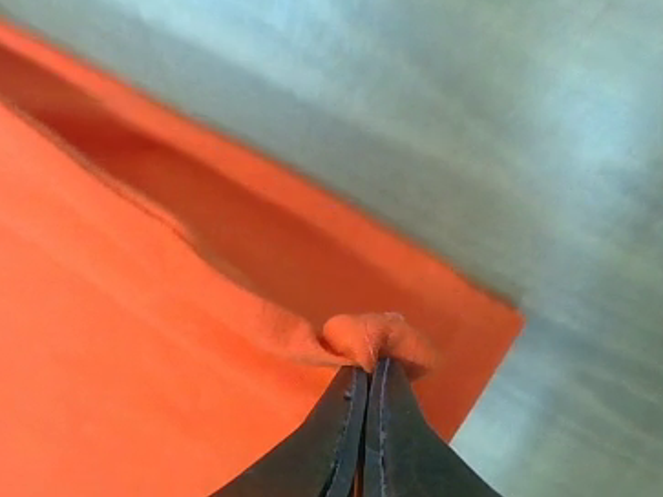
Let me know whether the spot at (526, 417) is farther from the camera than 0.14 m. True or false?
True
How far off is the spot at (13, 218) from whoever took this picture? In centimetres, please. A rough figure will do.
I'd estimate 24 cm.
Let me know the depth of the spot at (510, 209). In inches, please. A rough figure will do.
Approximately 8 in.
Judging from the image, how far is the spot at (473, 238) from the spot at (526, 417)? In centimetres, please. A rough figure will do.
Around 6 cm, point to point.
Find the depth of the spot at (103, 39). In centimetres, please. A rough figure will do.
Around 23 cm.
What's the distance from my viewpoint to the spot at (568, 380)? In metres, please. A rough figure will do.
0.22 m.
